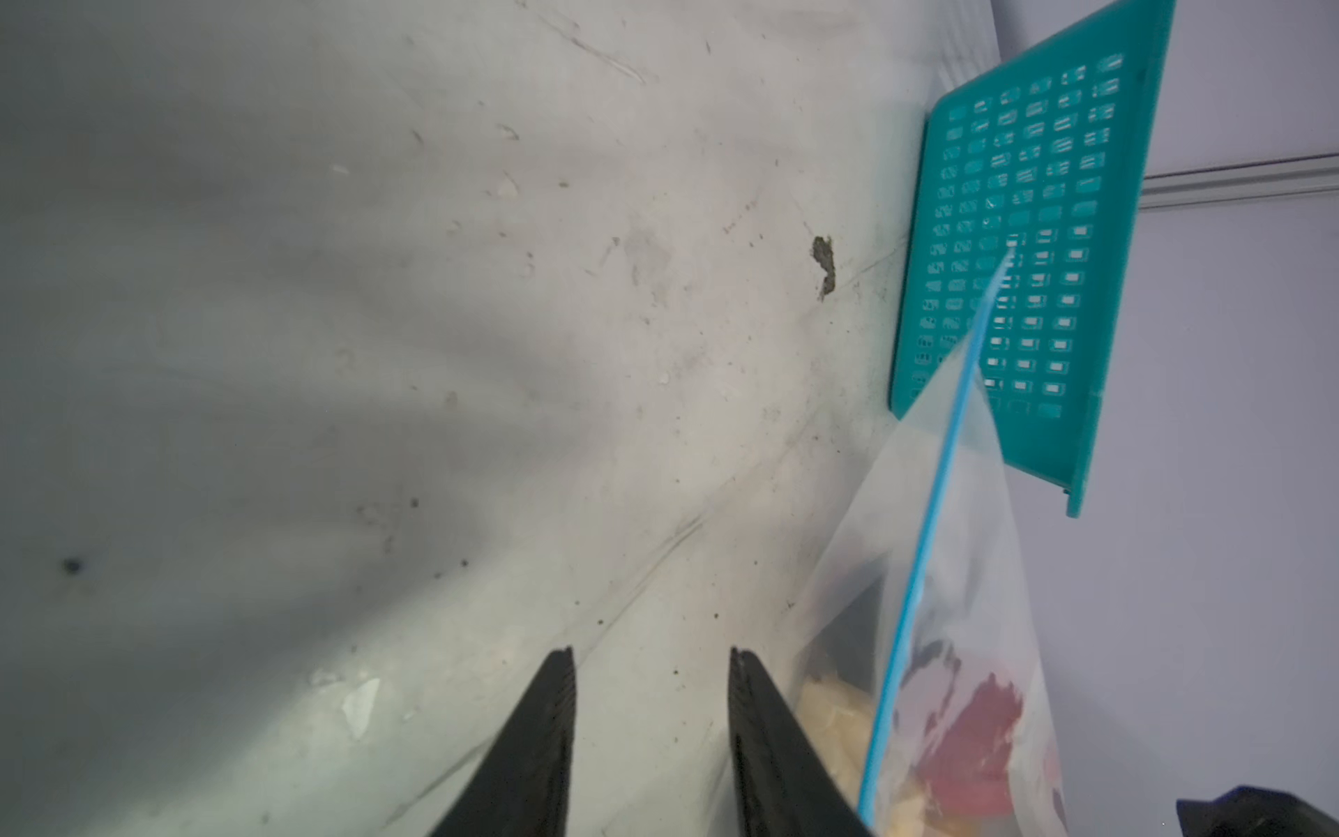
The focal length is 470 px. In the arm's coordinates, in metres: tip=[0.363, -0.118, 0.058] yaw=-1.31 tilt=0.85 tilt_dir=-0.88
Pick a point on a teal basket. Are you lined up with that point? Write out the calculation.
Teal basket: pixel (1034, 152)
Going straight down, the gripper lands at: (531, 601)
Error right in the picture ≈ 0.269 m
Error up in the picture ≈ 0.156 m
Picture right, in the arm's axes = (cos(yaw), sin(yaw)) = (cos(-1.31), sin(-1.31)) = (0.258, -0.966)
Picture up, in the arm's axes = (-sin(yaw), cos(yaw)) = (0.966, 0.258)
Move = error right * picture right + error up * picture up = 0.269 * (0.258, -0.966) + 0.156 * (0.966, 0.258) = (0.220, -0.220) m
Target = tip + move = (0.363, -0.118) + (0.220, -0.220) = (0.583, -0.338) m
Length of the move = sqrt(0.220^2 + (-0.220)^2) = 0.311 m
Lined up (within 0.02 m)? 0.311 >= 0.02, so no
